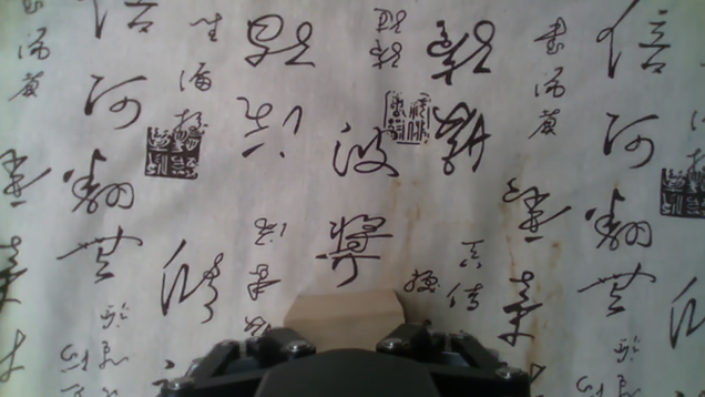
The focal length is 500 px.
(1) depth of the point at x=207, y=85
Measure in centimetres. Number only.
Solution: 29.5
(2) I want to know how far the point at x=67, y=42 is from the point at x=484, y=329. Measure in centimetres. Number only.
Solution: 29.7
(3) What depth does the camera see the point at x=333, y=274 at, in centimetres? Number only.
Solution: 29.8
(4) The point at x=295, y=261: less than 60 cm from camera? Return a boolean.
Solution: true
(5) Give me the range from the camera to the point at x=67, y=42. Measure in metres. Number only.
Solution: 0.291
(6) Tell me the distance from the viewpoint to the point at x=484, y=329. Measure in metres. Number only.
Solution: 0.298
